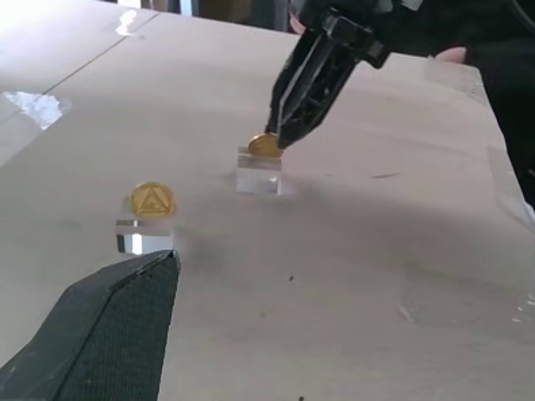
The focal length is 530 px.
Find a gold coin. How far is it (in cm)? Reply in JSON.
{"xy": [153, 201], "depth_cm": 26.8}
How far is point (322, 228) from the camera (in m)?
0.309
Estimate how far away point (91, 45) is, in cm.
51.3
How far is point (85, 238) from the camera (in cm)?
27.4
